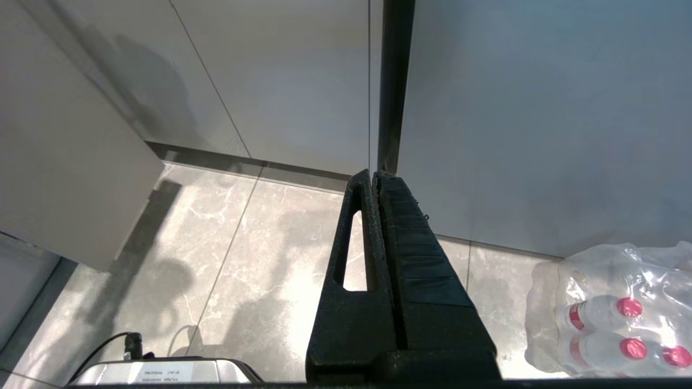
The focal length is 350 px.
Question: How far back is the point at x=592, y=278 relative to the point at x=634, y=324, as seen by the camera? Measure in mm. Tell me briefly.
Answer: About 135 millimetres.

Question: What's the distance to the point at x=658, y=316 from the camera position? Measure in mm. Tell me briefly.
Answer: Roughly 581 millimetres from the viewpoint.

Question: The point at x=631, y=300 — depth? Measure in mm. Answer in a sentence.
Answer: The camera is 604 millimetres from the point at x=631, y=300.

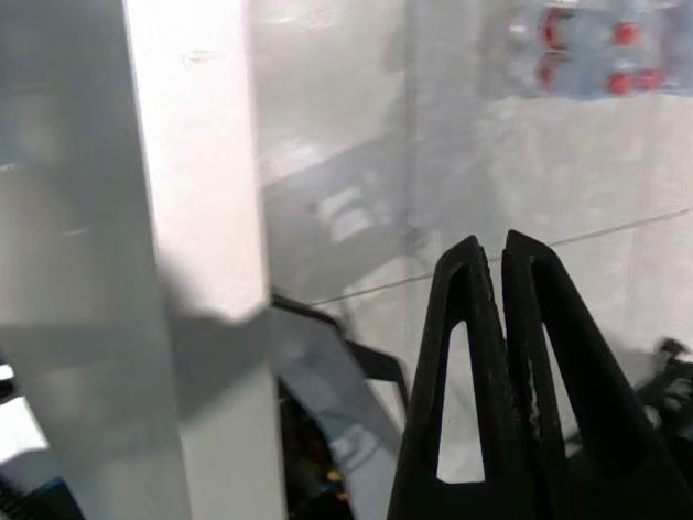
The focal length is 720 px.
Question: How far back is the point at x=401, y=325 relative to the point at x=581, y=46, as seen by the camera? Measure in mm. Tell me briefly.
Answer: About 160 millimetres.

Question: What's the distance to the point at x=432, y=111 from the camera position? Measure in mm. Tell me briefly.
Answer: Roughly 1121 millimetres from the viewpoint.

Question: The point at x=425, y=46 — depth? Measure in mm. Answer in a sentence.
Answer: The camera is 1079 millimetres from the point at x=425, y=46.

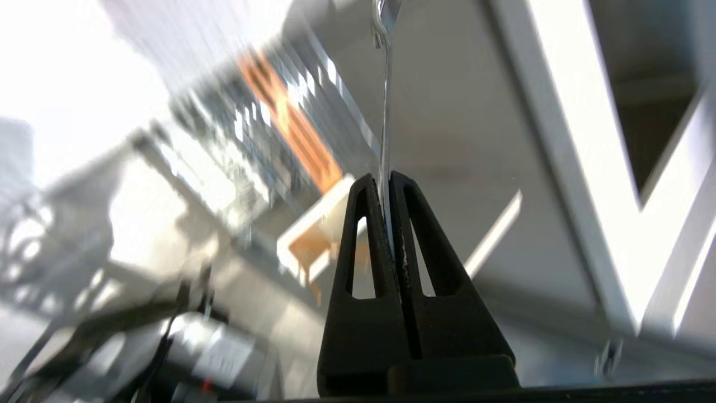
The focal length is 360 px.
Question: How far back is the point at x=146, y=258 relative to the point at x=522, y=259, as seen by the camera? Measure in mm. Tell me briefly.
Answer: About 189 millimetres.

Question: What's the distance to the point at x=559, y=233 from the camera position? Measure in mm. Tell me briefly.
Answer: Roughly 614 millimetres from the viewpoint.

Question: The point at x=616, y=368 — depth? Measure in mm. Answer in a sentence.
Answer: The camera is 665 millimetres from the point at x=616, y=368.

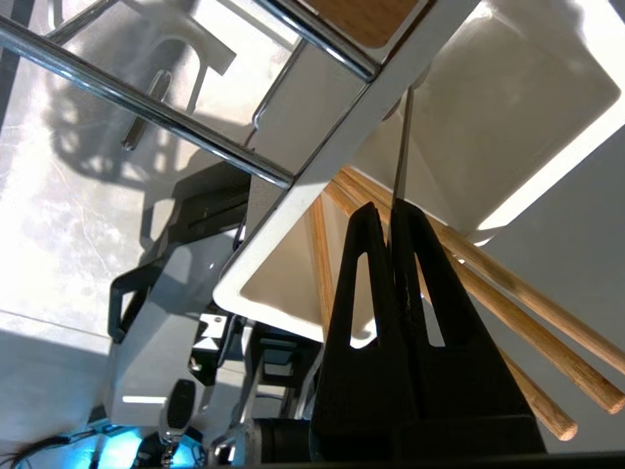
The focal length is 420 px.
Question: How far back is the point at x=34, y=169 relative to the point at x=273, y=218, as seen by the camera? Measure in mm. Tell me briefly.
Answer: About 637 millimetres.

Question: What's the distance to the point at x=178, y=308 from the camera position? Measure in mm. Tell me briefly.
Answer: Roughly 667 millimetres from the viewpoint.

Question: The point at x=110, y=201 — depth? Measure in mm. Answer in a sentence.
Answer: The camera is 833 millimetres from the point at x=110, y=201.

